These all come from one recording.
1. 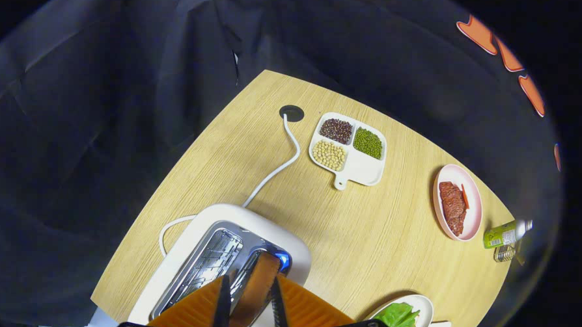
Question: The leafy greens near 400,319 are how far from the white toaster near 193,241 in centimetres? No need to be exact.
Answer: 40 centimetres

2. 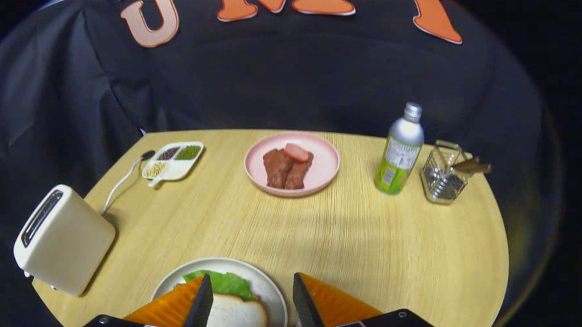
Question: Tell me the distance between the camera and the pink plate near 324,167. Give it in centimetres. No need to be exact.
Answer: 44 centimetres

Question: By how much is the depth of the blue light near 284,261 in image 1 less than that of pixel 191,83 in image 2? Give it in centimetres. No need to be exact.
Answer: 52 centimetres

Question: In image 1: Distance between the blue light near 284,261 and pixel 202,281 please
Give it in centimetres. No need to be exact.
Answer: 8 centimetres

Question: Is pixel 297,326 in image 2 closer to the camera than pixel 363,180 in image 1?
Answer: yes

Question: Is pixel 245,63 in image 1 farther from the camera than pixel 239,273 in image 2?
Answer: yes

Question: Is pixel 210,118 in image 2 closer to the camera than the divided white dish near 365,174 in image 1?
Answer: no

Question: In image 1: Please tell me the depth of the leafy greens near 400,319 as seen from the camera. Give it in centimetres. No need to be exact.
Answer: 25 centimetres

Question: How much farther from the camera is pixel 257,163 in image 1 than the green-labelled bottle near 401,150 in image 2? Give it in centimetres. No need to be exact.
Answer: 10 centimetres

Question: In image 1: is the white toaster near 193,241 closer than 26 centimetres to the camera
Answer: yes

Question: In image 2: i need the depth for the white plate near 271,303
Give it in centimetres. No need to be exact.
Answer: 22 centimetres

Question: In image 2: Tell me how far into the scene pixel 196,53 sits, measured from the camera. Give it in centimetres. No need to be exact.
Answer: 56 centimetres

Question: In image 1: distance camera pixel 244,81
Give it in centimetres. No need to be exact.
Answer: 82 centimetres

